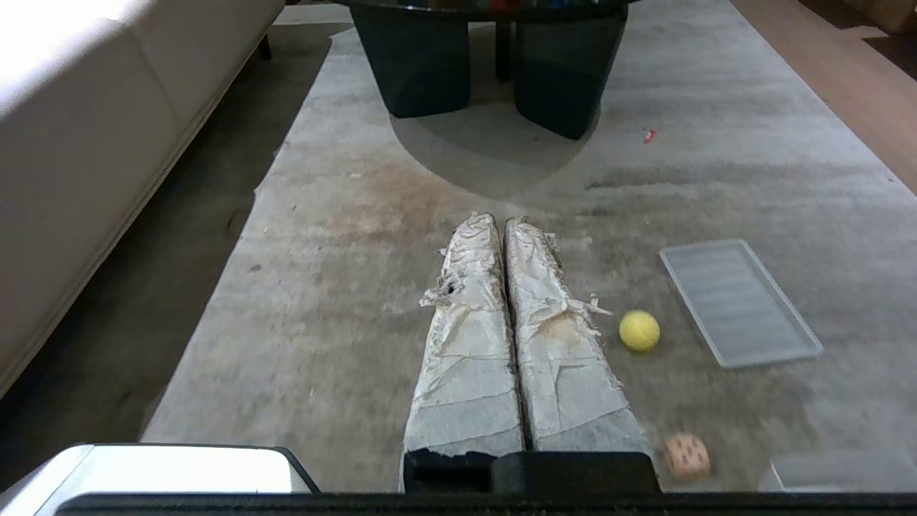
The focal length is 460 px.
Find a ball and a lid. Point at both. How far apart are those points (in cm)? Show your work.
Ball: at (639, 330), depth: about 77.7 cm
Lid: at (738, 302), depth: about 86.2 cm
Gap in the image plane: about 22.4 cm
Depth gap = 86.2 - 77.7 = 8.5 cm
Distance = sqrt(gap in the image plane^2 + depth gap^2) = sqrt(22.4^2 + 8.5^2) = 24.0 cm
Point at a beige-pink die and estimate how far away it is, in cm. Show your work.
Location: (687, 456)
Edges: (667, 462), (706, 449)
Size in the image = sqrt((706 - 667)^2 + (462 - 449)^2) = 41 px
Real size: about 5.7 cm
Distance = focal length * real size / size in the image = 460 * 5.7 / 41 = 64.0 cm
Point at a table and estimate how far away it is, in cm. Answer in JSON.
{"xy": [426, 65], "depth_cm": 121.1}
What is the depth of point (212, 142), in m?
1.314
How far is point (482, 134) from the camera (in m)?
1.267
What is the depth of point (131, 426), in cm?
76.5
